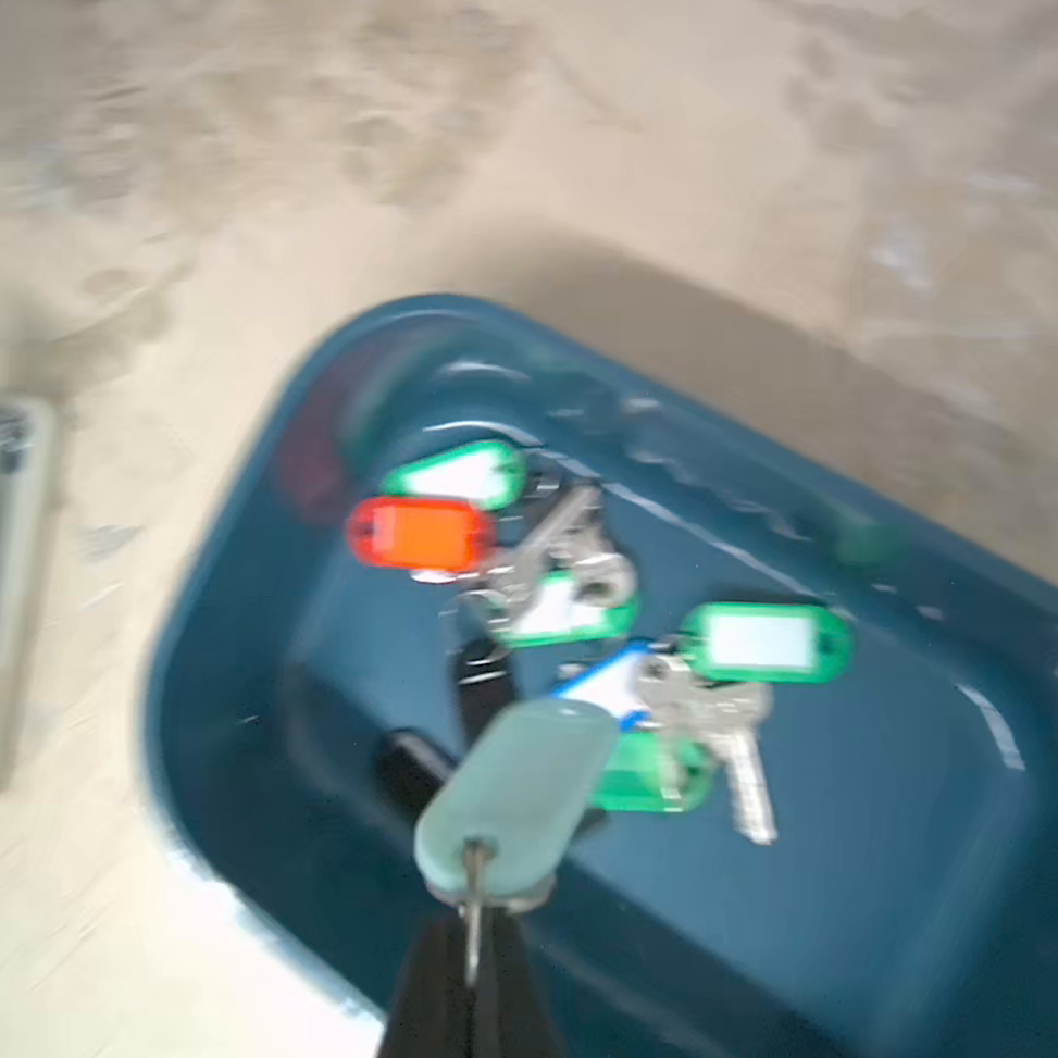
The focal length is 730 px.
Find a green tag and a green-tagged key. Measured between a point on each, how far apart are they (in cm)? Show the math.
Green tag: pixel (627, 788), depth ≈ 23.2 cm
Green-tagged key: pixel (744, 639), depth ≈ 22.6 cm
Offset in the image plane ≈ 5.6 cm
Depth offset = 23.2 − 22.6 = 0.6 cm
Total distance = √(offset in the image plane² + depth offset²) = √(5.6² + 0.6²) = 5.6 cm
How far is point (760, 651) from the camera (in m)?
0.225
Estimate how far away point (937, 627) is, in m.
0.215
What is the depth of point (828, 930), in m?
0.221
